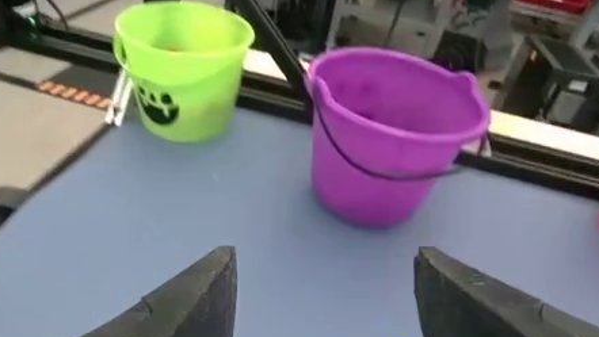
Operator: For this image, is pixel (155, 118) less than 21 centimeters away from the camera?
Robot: No
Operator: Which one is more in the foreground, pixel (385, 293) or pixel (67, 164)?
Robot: pixel (385, 293)
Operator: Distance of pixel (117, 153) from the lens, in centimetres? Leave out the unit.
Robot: 47.0
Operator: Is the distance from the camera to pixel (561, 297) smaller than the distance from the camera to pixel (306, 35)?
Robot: Yes
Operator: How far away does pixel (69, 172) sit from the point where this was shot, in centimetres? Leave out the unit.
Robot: 43.4
